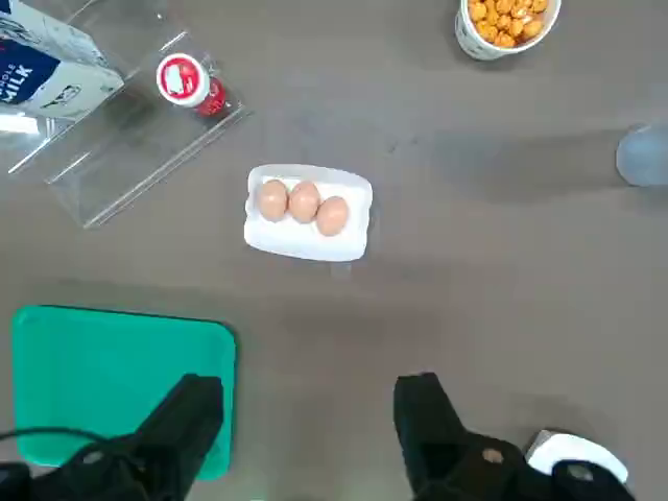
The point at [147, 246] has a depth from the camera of 0.596 m.
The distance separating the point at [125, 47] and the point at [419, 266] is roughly 0.510 m.
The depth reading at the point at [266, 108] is 0.559 m.
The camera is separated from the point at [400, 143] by 0.569 m.
